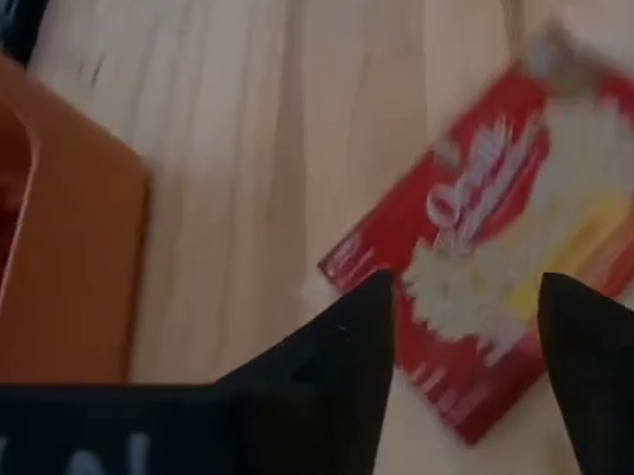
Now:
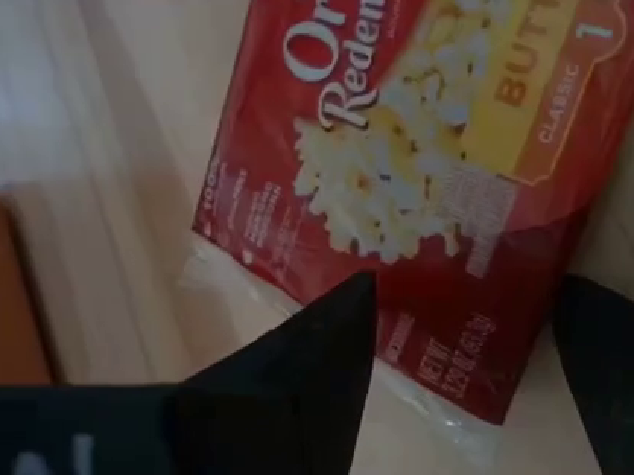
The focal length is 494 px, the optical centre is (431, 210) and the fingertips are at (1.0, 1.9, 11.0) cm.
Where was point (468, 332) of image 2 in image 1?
[473, 392]
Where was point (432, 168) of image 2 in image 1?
[487, 301]
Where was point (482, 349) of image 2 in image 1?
[478, 403]
